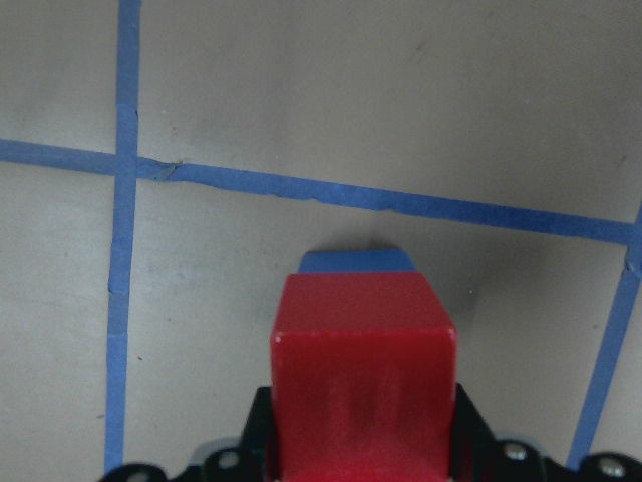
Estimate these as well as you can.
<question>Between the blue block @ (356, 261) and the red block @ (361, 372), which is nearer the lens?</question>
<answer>the red block</answer>
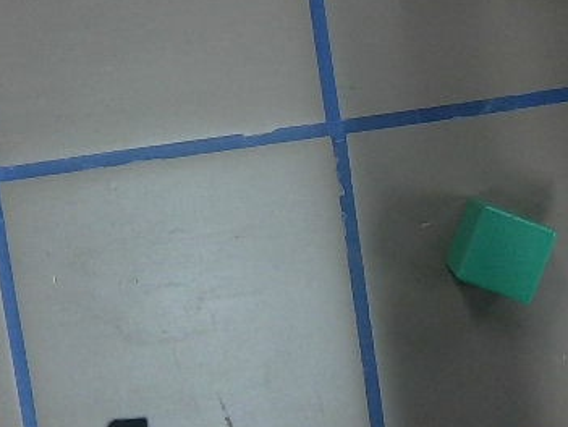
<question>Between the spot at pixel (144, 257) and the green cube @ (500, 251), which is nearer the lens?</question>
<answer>the green cube @ (500, 251)</answer>
